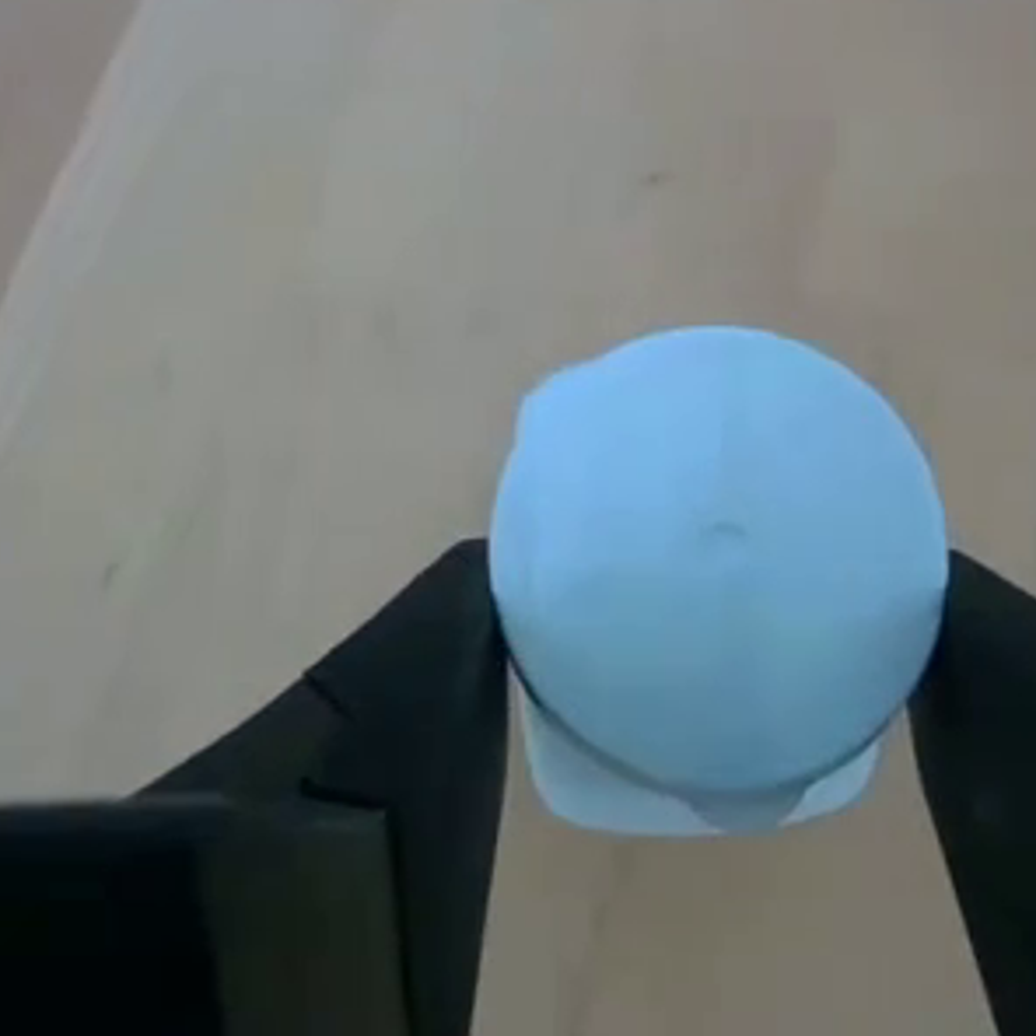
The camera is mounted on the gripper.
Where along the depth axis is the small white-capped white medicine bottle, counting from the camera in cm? 9.1cm or so.
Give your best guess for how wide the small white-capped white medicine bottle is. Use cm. About 3.7cm across.
